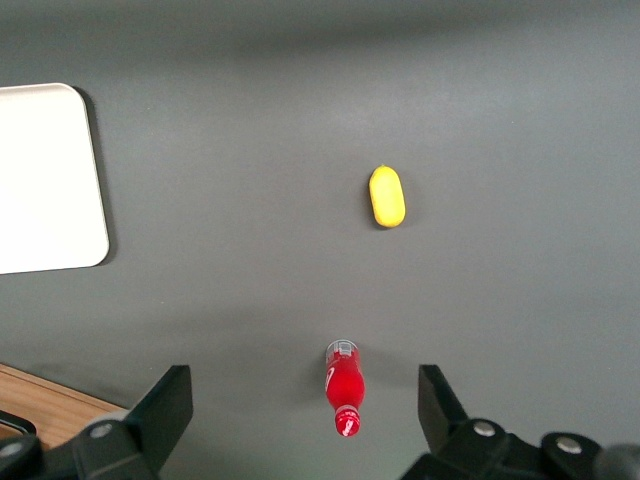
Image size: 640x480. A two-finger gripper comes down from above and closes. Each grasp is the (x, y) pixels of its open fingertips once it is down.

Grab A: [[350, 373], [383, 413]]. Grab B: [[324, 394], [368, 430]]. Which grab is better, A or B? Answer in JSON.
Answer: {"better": "B", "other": "misses"}

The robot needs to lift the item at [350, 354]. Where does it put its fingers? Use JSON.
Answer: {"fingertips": [[325, 407], [364, 401]]}

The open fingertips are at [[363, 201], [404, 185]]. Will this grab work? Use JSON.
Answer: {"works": true}

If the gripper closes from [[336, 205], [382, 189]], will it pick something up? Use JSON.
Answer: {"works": false, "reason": "finger_hits_object"}

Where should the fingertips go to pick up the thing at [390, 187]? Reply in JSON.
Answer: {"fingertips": [[363, 200], [406, 192]]}

